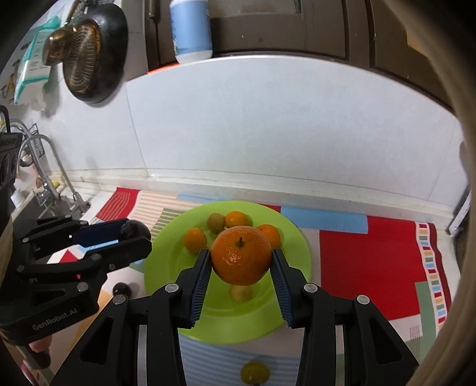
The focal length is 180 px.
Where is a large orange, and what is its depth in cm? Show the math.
Pixel: (240, 252)
Endpoints: (211, 255), (271, 255)
Size in the image = 271 - 211 = 60 px
Actual size: about 3.7 cm
Distance = focal length * actual size / size in the image = 180 * 3.7 / 60 = 11.1 cm
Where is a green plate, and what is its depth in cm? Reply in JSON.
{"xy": [225, 321], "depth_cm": 16.6}
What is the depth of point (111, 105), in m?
0.251
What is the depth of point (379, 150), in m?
0.207
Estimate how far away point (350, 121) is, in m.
0.197
